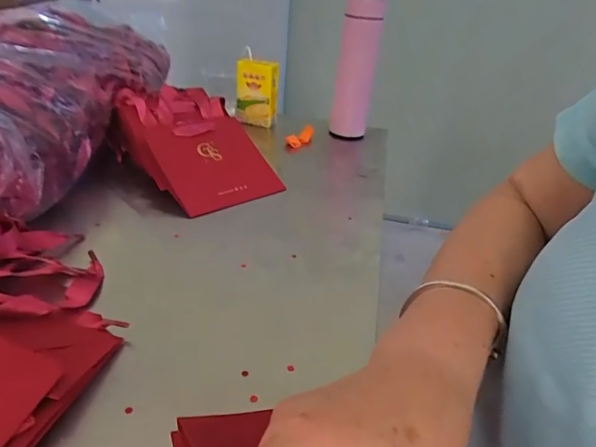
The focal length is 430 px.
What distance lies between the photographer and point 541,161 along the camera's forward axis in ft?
0.974

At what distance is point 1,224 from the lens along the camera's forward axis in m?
0.356

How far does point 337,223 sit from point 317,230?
0.028 m

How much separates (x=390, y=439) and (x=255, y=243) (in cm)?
31.4

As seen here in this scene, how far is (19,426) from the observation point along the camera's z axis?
236 millimetres

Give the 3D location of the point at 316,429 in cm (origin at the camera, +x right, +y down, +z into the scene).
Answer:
(0.7, 7.6, 15.8)

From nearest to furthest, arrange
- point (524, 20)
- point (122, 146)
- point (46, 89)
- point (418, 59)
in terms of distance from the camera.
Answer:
point (46, 89)
point (122, 146)
point (418, 59)
point (524, 20)

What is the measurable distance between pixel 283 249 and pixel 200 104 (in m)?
0.293

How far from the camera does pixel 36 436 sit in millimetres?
240

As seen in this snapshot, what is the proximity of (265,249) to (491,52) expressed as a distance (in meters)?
0.689

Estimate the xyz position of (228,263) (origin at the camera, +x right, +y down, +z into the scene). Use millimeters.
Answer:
(-69, 39, 424)

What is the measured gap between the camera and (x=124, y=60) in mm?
661

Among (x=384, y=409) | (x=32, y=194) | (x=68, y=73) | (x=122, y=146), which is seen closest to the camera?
(x=384, y=409)

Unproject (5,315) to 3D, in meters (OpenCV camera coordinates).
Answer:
(-0.212, 0.067, 0.310)

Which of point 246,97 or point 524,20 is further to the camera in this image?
point 524,20

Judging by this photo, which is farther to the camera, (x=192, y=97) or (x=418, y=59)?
(x=418, y=59)

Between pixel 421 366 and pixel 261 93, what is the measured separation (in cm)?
64.5

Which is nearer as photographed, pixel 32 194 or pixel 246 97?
pixel 32 194

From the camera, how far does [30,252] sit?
38.5cm

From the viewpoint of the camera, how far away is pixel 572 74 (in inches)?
37.23

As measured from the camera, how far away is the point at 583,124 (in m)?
0.265

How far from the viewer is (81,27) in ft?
2.221

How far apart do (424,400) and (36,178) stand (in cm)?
40.9
